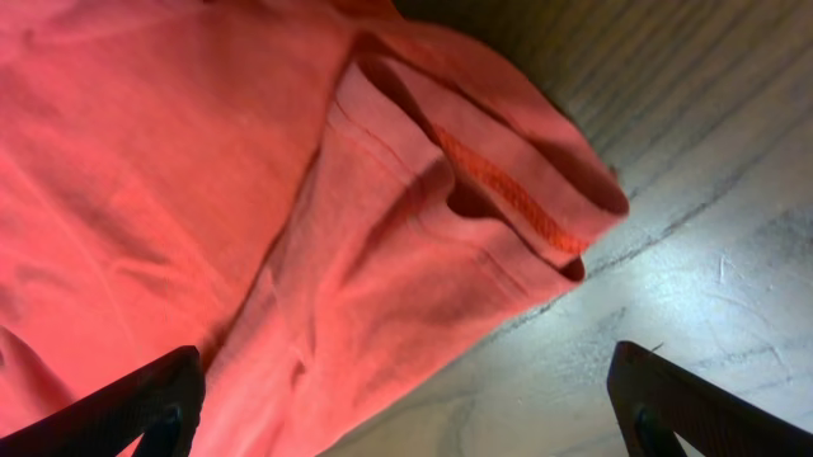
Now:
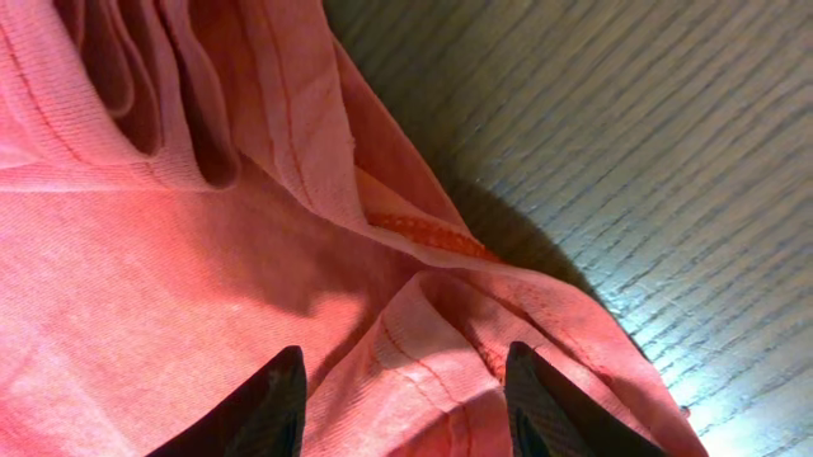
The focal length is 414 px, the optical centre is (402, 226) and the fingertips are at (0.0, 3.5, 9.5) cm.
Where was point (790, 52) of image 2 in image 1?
out of view
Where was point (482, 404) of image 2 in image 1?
[434, 180]
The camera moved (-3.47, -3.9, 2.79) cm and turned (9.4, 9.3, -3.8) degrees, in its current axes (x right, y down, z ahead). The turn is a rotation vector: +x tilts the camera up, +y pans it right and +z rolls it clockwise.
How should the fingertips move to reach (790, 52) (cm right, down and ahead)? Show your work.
Match in image 1: out of view, so can't triangulate
Estimated depth ≈ 8.6 cm
Right of the camera ≈ 8.2 cm
Down from the camera ≈ -3.7 cm
From the fingertips = (right, down, depth) - fingertips = (8.2, -3.7, 8.6) - (0.0, 3.5, 9.5) = (8.2, -7.2, -0.9) cm
Is that point where the fingertips would close? no
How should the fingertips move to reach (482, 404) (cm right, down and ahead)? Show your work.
Match in image 1: (434, 180)
Lens distortion: small
Without the rotation = (434, 180) rotated by (-9.4, -9.3, 3.8) degrees = (367, 248)
Shift in y = 248 - 404 = -156 px
Pixels from centre = 248 - 226 = 22 px
Depth = (focal length × move down - pixels from centre × move ahead) / shift = (414 × (-3.9) - 22 × 2.79) / (-156) = (-1614.6 - 61.38) / (-156) = -1675.98 / (-156) = 10.7 cm
Right of the camera = (x - centre x) × depth / focal length = (482 - 402) × 10.7 / 414 = 2.1 cm
Down from the camera = (y - centre y) × depth / focal length = (404 - 226) × 10.7 / 414 = 4.6 cm
From the fingertips = (right, down, depth) - fingertips = (2.1, 4.6, 10.7) - (0.0, 3.5, 9.5) = (2.1, 1.1, 1.2) cm
Is that point where the fingertips would close? maybe
